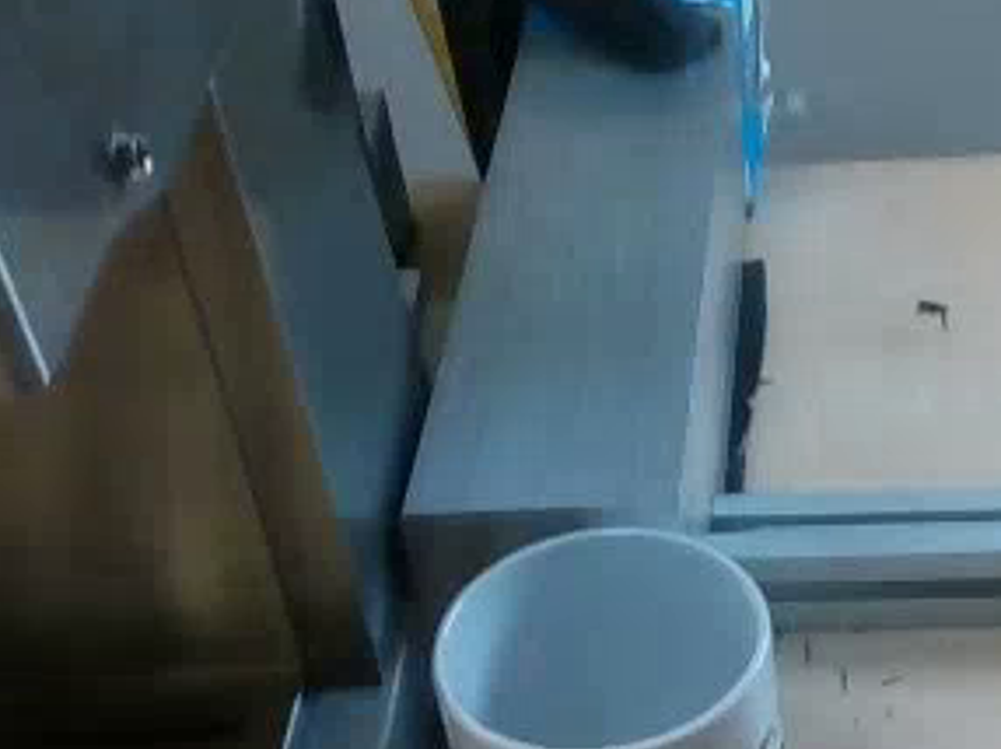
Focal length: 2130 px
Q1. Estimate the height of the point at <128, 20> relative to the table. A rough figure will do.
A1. Roughly 248 mm.

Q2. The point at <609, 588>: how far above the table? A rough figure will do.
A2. Roughly 80 mm.

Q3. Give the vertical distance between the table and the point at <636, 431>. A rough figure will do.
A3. Roughly 77 mm.

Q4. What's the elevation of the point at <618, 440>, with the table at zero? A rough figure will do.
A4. Roughly 77 mm.

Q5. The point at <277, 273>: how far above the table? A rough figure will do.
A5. Roughly 170 mm.

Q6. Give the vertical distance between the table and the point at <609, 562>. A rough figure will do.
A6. Roughly 86 mm.

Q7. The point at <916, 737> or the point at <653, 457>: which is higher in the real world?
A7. The point at <653, 457>.

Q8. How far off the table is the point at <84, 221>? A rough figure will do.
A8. Roughly 232 mm.

